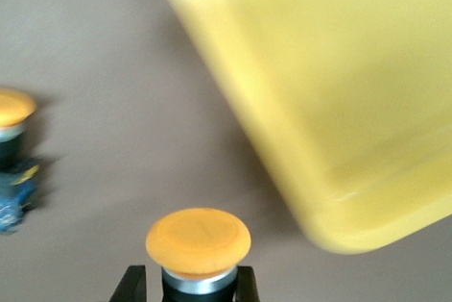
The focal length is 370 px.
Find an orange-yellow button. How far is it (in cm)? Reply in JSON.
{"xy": [198, 251], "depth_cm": 13.4}
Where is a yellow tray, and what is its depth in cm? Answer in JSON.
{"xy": [368, 64], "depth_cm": 21.9}
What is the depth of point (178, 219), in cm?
15.0
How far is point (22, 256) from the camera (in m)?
0.26
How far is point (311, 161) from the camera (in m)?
0.23
